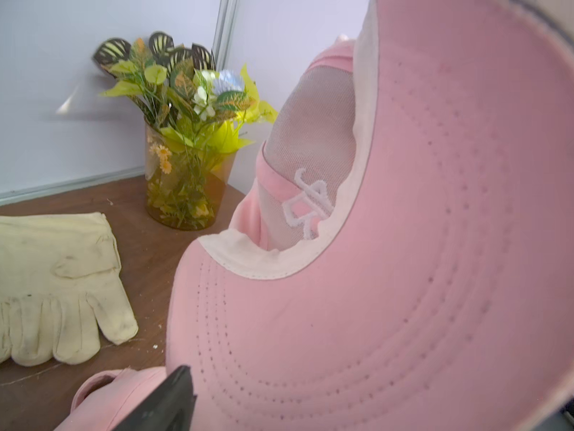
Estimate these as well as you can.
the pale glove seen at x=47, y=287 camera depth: 11.6 in.
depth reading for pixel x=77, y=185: 18.4 in.
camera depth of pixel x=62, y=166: 17.8 in.
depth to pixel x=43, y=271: 12.2 in.
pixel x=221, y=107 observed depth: 15.5 in.
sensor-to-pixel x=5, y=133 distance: 14.7 in.
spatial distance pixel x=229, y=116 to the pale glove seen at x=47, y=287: 12.8 in.
